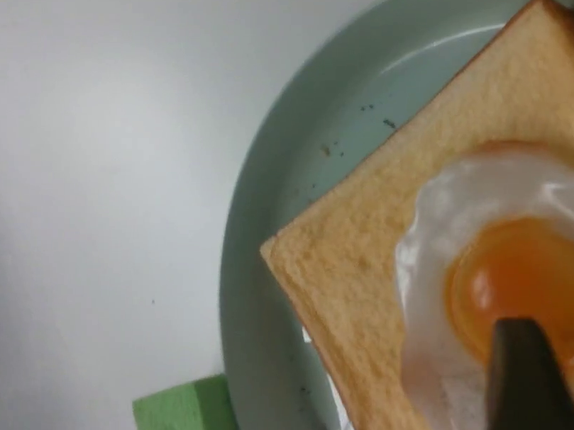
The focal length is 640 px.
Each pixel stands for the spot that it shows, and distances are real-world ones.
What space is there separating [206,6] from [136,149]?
0.070m

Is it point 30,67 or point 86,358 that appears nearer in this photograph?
point 86,358

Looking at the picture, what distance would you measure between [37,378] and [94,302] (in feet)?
0.211

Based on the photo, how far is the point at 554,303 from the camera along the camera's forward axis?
5.83 inches

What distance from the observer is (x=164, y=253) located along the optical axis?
27.8 centimetres

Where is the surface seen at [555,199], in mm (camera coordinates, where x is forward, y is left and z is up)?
(148, -64, 4)

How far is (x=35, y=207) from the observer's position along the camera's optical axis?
0.343 metres

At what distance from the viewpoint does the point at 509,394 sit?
83 millimetres

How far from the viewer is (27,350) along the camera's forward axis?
1.144ft

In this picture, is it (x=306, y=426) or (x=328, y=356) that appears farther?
(x=306, y=426)

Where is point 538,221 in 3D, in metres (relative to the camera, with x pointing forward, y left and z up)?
(0.151, -0.061, -0.002)

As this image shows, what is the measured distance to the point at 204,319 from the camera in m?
0.262

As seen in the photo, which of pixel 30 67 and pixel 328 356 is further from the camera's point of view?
pixel 30 67

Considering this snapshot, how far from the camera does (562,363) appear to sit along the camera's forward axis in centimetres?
14.8

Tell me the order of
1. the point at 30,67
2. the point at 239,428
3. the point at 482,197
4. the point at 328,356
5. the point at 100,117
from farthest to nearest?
the point at 30,67 > the point at 100,117 > the point at 239,428 > the point at 328,356 > the point at 482,197

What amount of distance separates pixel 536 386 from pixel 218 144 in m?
0.190

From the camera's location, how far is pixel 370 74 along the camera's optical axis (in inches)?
8.02

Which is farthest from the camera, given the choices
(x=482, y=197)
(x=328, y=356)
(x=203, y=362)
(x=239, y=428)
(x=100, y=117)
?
(x=100, y=117)

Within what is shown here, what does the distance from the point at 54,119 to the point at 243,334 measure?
168 mm

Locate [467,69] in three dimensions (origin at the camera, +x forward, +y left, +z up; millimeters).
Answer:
(163, -47, 38)

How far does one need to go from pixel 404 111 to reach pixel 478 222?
5.1 cm

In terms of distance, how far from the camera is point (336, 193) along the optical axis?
19.2 centimetres

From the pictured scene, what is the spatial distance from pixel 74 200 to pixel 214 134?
0.324ft
